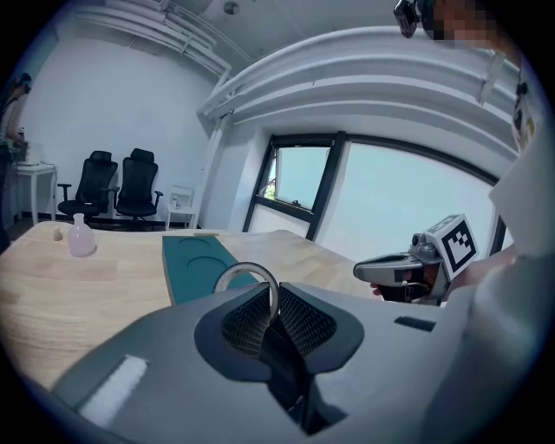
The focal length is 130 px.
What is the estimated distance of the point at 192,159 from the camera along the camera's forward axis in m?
1.911

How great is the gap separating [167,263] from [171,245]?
0.070 m

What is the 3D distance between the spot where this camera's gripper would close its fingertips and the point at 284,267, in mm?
379

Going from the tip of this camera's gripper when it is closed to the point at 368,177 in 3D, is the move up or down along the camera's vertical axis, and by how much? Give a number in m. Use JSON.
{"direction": "up", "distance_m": 0.447}

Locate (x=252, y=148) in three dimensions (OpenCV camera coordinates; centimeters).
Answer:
(-30.1, -89.7, 150.6)

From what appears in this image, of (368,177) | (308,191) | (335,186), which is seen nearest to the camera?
(368,177)

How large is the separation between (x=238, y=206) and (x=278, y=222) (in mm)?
564

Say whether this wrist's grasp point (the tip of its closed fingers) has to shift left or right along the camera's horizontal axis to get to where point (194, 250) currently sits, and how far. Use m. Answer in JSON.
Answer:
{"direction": "left", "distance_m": 0.199}

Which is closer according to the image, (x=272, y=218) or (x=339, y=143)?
(x=339, y=143)

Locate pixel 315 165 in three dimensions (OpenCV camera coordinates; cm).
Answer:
(45.3, -65.0, 144.4)

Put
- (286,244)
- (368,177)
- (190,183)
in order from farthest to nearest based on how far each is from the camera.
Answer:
(190,183) > (368,177) > (286,244)

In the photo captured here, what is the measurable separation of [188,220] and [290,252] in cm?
231.2

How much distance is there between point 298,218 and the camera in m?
1.370

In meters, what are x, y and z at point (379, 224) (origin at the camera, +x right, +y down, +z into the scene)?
(0.889, 0.035, 0.965)

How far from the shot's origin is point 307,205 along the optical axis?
1.629m

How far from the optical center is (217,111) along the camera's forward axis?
1524mm

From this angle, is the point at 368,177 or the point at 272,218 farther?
the point at 272,218

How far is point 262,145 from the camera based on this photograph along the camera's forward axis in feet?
5.220

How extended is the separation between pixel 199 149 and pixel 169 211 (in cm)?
119.8

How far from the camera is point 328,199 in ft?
3.923

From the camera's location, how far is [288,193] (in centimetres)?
183.2

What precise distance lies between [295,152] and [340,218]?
41.09 inches

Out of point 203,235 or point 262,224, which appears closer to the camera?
point 203,235

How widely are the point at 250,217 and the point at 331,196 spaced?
44.16 inches

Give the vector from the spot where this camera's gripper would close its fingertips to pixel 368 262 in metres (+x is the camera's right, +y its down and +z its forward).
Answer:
(0.145, 0.017, 0.075)

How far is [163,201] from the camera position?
1751mm

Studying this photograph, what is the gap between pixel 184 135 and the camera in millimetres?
1641
